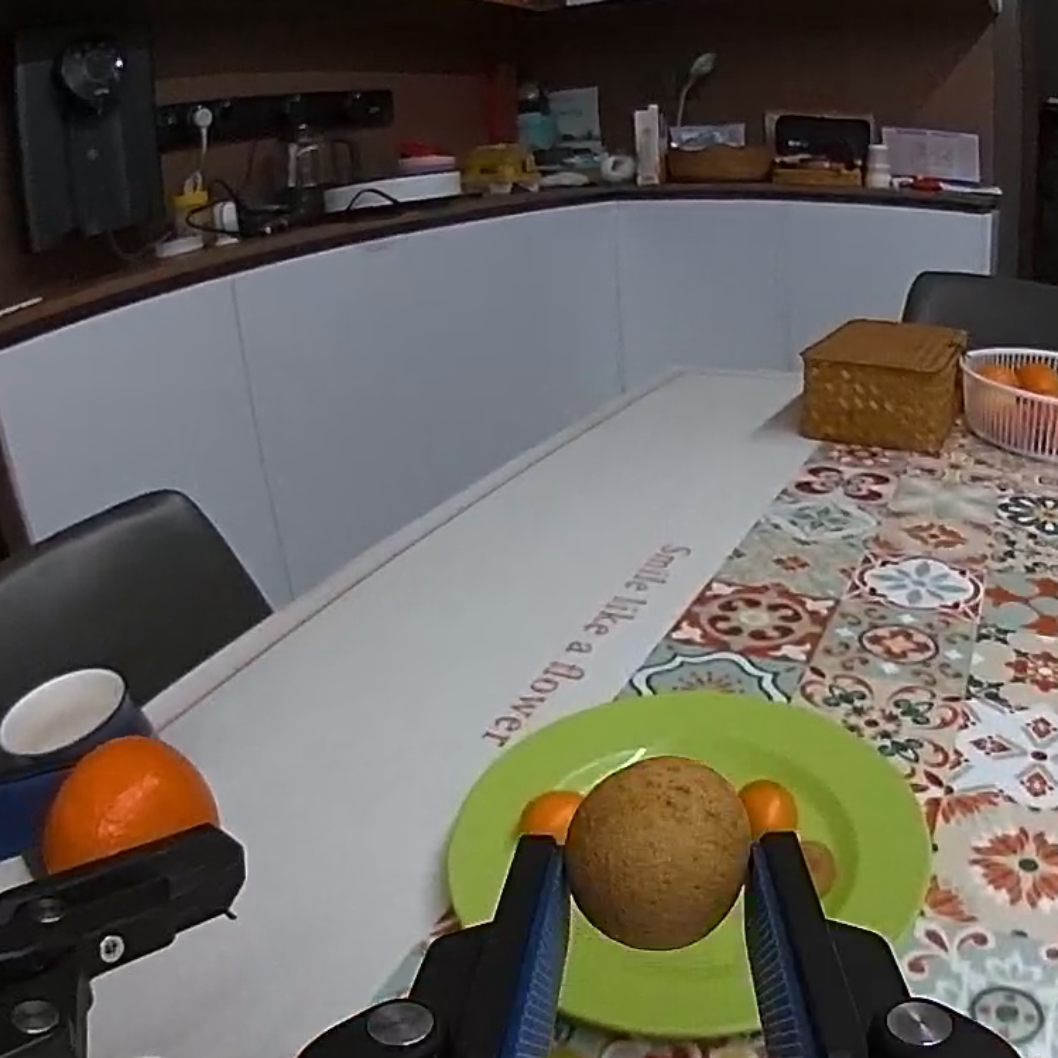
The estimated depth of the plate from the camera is 42 centimetres.
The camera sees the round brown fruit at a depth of 11 centimetres.
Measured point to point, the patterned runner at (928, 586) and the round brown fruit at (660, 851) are 56 centimetres apart.
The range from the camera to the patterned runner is 63 centimetres.
